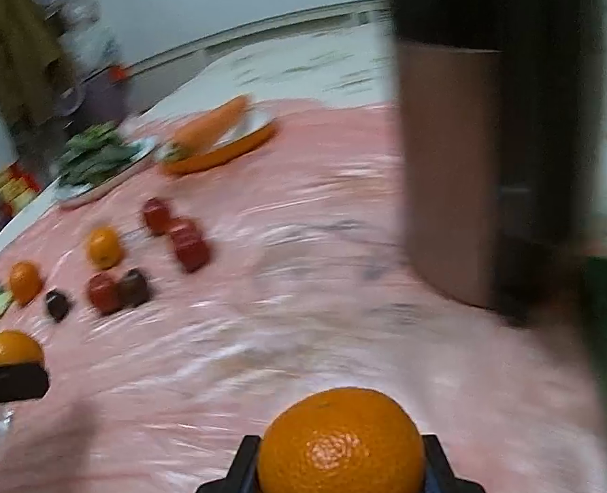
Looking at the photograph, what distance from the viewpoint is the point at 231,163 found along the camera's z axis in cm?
50.3

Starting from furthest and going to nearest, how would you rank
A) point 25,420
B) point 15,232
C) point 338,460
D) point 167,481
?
1. point 15,232
2. point 25,420
3. point 167,481
4. point 338,460

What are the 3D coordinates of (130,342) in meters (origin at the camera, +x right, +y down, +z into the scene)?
(-0.121, 0.061, 0.266)

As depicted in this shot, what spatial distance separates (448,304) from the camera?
0.793 ft

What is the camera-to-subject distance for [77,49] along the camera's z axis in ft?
5.902

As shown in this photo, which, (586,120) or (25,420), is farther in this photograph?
(25,420)

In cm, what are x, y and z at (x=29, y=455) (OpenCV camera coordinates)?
(-18.1, 12.1, 20.2)

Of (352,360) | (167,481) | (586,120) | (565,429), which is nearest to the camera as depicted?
(586,120)

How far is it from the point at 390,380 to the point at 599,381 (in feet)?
0.353

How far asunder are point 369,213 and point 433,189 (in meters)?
0.107

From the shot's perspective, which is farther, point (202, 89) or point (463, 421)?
point (202, 89)

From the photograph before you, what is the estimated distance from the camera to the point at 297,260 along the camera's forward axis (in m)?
0.296

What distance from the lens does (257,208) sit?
0.373 meters

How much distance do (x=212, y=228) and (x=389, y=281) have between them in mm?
172

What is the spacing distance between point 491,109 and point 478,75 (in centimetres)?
1.7

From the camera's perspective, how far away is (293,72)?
867 mm

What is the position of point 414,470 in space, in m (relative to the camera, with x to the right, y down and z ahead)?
(0.026, 0.052, 0.085)

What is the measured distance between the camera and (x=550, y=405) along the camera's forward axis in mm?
158

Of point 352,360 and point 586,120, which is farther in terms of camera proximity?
point 352,360

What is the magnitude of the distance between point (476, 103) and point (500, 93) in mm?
14

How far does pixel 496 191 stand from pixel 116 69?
2.409 metres

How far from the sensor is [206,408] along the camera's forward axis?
204mm

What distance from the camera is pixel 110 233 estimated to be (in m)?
0.383
